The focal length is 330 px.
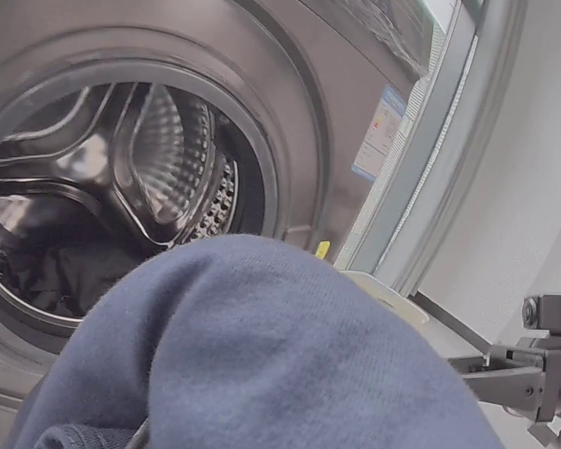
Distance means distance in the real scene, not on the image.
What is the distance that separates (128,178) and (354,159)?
14.19 inches

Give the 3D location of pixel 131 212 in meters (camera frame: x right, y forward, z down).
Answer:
(-0.262, 0.541, -0.024)

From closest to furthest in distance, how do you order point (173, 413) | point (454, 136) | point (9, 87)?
point (173, 413), point (9, 87), point (454, 136)

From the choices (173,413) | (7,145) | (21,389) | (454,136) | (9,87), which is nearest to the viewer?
(173,413)

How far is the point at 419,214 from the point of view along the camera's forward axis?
2023 mm

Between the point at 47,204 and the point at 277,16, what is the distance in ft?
1.445

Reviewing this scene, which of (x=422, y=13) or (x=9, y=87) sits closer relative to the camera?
(x=9, y=87)

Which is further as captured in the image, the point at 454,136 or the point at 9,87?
the point at 454,136

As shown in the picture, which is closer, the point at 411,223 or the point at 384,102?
the point at 384,102

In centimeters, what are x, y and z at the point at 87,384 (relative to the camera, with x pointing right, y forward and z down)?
(-5.0, 7.2, 4.4)

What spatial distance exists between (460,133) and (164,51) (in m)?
2.083

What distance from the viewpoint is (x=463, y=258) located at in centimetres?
225.5

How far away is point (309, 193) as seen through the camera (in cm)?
37.4

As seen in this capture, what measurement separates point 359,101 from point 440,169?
1849 millimetres

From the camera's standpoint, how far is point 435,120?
1932 mm

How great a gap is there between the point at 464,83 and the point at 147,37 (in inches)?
85.88

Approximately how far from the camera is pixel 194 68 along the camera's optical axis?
0.228 m

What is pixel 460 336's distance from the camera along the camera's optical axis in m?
2.202

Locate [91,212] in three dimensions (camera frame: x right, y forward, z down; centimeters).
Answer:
(-31.1, 48.5, -2.3)

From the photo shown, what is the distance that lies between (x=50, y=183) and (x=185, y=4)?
0.378m

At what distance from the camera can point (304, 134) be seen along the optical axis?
0.330 meters

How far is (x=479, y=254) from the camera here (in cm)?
218.0

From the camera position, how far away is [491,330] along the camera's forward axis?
2.066 m
